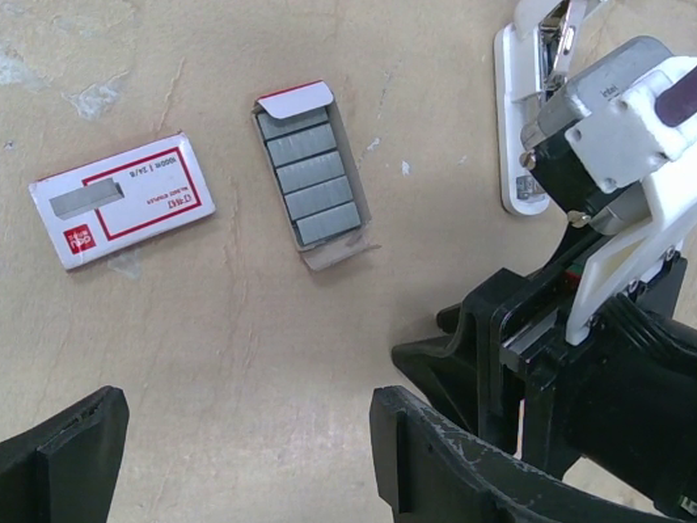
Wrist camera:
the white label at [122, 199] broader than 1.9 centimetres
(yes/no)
Yes
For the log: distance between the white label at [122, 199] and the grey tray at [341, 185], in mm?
~106 millimetres
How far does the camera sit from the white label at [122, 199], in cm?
~23.3 centimetres
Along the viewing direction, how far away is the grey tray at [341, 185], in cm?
~27.7 centimetres
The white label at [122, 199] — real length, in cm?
~6.7 centimetres
